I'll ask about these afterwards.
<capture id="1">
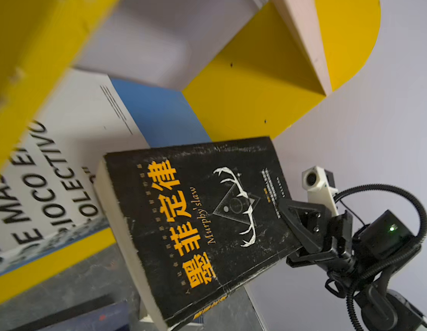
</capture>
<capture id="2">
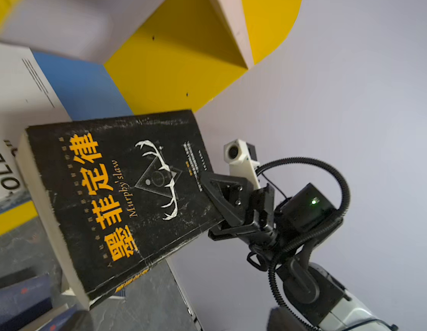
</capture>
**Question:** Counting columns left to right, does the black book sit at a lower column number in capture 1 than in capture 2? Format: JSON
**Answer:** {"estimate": "no"}

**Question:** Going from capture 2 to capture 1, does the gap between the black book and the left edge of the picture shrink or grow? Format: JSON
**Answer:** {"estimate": "grow"}

